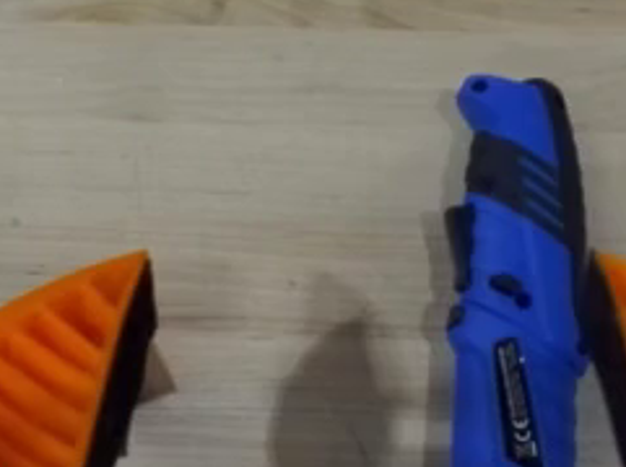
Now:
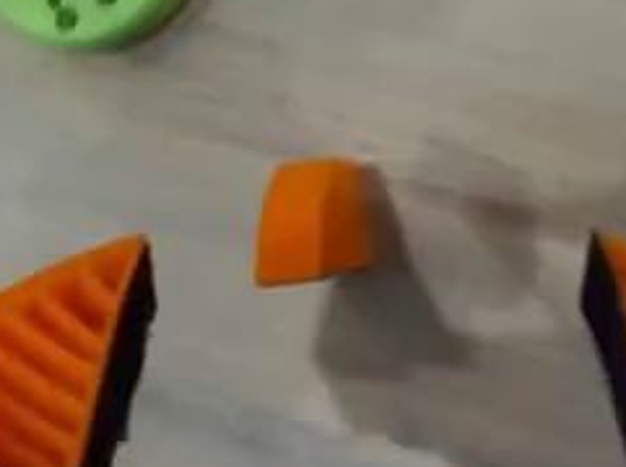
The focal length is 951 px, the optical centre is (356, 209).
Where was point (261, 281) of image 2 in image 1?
hidden
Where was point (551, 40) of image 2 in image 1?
[257, 170]
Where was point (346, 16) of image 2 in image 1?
[82, 186]
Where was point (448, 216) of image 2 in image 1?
[202, 335]
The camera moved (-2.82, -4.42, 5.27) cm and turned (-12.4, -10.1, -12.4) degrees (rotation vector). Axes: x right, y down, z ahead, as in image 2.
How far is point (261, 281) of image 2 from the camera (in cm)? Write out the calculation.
Match in image 1: hidden, so can't triangulate
Estimated depth ≈ 27.6 cm
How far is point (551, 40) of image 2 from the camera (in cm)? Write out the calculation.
Match in image 1: (257, 170)
Lens distortion: small
Without the rotation = (257, 170) rotated by (12.4, 10.1, 12.4) degrees = (458, -43)
Shift in x = 458 − 551 = -93 px
Pixels from centre = 458 − 356 = 102 px
Depth = (focal length × move right − pixels from centre × move ahead) ÷ shift = (951 × (-2.82) − 102 × 5.27) ÷ (-93) = (-2681.82 − 537.54) ÷ (-93) = -3219.36 ÷ (-93) = 34.6 cm
